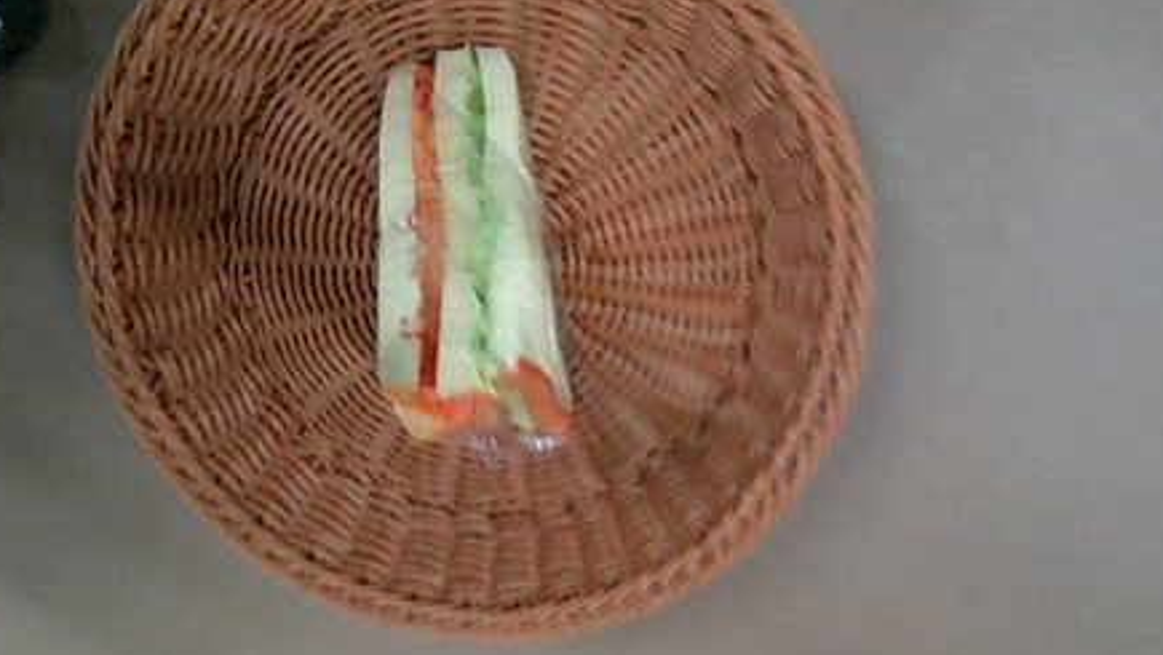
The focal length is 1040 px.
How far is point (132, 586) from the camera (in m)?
0.47
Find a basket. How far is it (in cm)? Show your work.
Position in the image: (193, 346)
Endpoints: (76, 239), (872, 239)
Span in pixels = 872 − 76 = 796 px
Actual span ≈ 28.5 cm
Depth = focal length × actual span ÷ span in pixels = 1040 × 28.5 ÷ 796 = 37.2 cm
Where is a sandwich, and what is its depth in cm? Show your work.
Position in the image: (469, 252)
Endpoints: (378, 247), (546, 247)
Span in pixels = 546 − 378 = 168 px
Actual span ≈ 5.7 cm
Depth = focal length × actual span ÷ span in pixels = 1040 × 5.7 ÷ 168 = 35.3 cm
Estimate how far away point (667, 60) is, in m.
0.39
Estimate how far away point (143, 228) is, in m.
0.38
